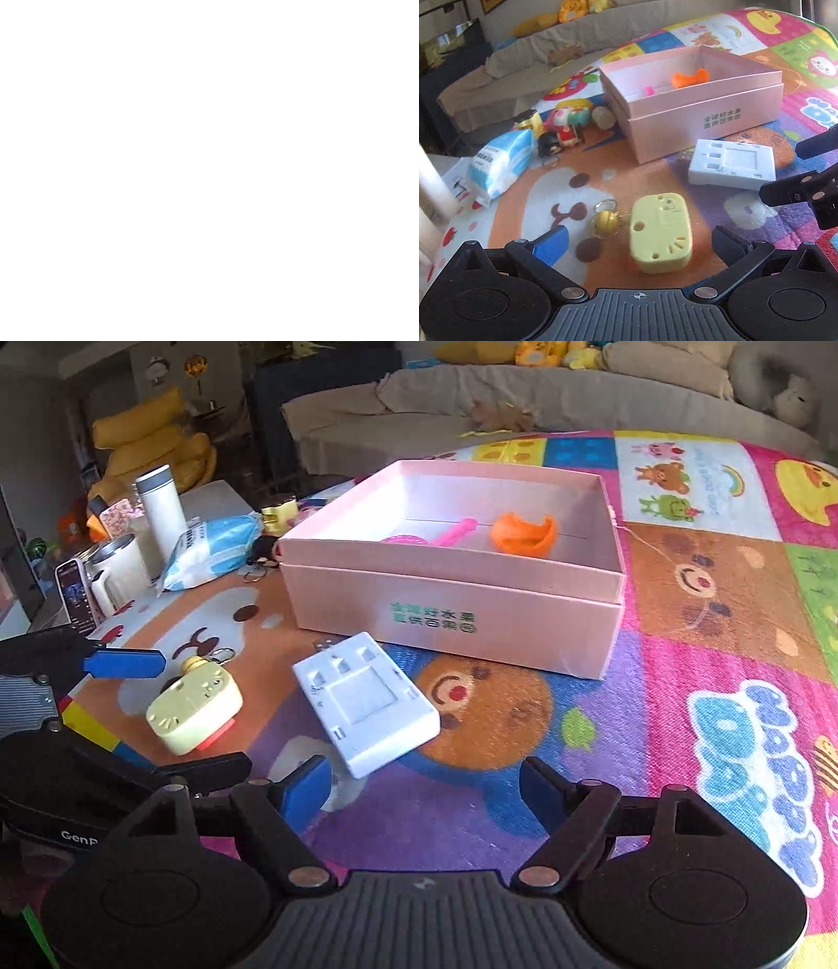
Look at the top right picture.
Seen from the camera, which is farther off, the open pink box located at (695, 115) or the yellow block toy located at (661, 235)? Tell me briefly.
The open pink box, by depth.
Seen from the camera, which is farther off, the spot at pixel (721, 287) or the blue-white tissue pack located at (501, 162)? Tell me briefly.
The blue-white tissue pack located at (501, 162), by depth.
Seen from the camera, which is farther off, the spot at pixel (544, 103) or the spot at pixel (713, 155)? Tell me briefly.
The spot at pixel (544, 103), by depth.
Seen from the camera, which is farther off, the spot at pixel (451, 122) or the spot at pixel (647, 81)? Tell me briefly.
The spot at pixel (451, 122), by depth.
Seen from the camera, which is farther off, the spot at pixel (771, 160) or the spot at pixel (716, 145)? Tell me briefly.
The spot at pixel (716, 145), by depth.
